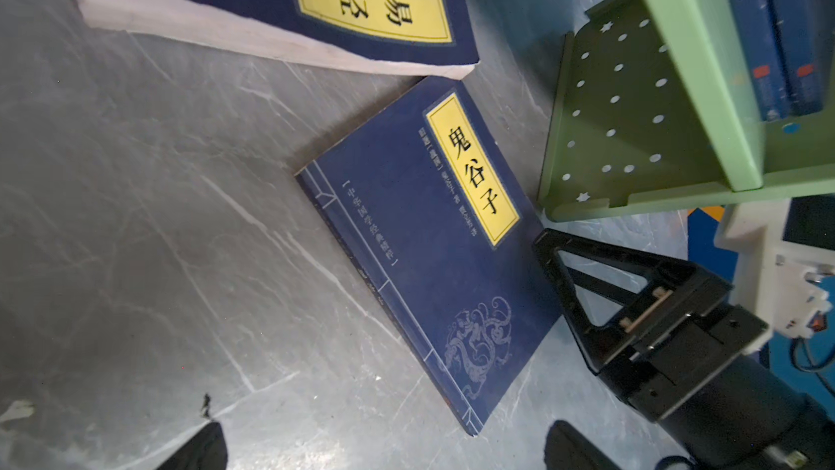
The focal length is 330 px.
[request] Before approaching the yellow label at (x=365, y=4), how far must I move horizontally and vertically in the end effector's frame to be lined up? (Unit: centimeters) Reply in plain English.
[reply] It's 0.9 cm to the left and 11.7 cm up in the gripper's frame.
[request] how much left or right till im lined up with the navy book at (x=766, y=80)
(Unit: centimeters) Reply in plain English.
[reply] Maybe 18.7 cm to the right.
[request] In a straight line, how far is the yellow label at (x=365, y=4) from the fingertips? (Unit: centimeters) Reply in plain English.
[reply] 18.9 cm, roughly.
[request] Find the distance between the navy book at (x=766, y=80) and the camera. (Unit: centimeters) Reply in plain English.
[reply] It's 16.3 cm away.
